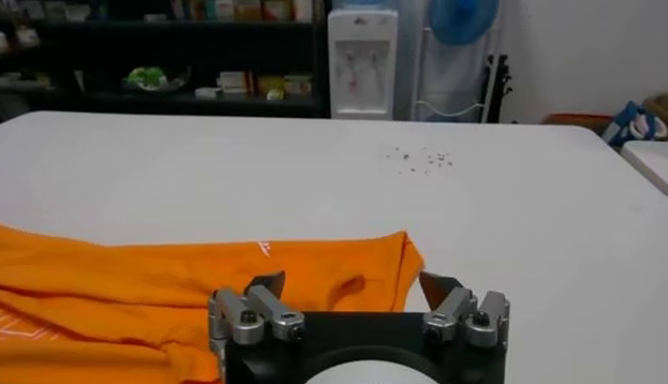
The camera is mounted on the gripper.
Say the depth of pixel (511, 120).
=> Approximately 1.91 metres.
Find the distance between pixel (485, 104) and pixel (445, 94).
=> Approximately 0.34 metres.
What distance is pixel (196, 336) from the camera at?
=> Approximately 0.30 metres.
How far is pixel (485, 104) from me, looking through this camera?
=> Approximately 1.60 metres.
What's the straight distance from pixel (511, 120) over to pixel (180, 75)?
=> Approximately 1.86 metres.
Order pixel (445, 94) and pixel (547, 285) by distance to the camera: which is closest?
=> Pixel (547, 285).
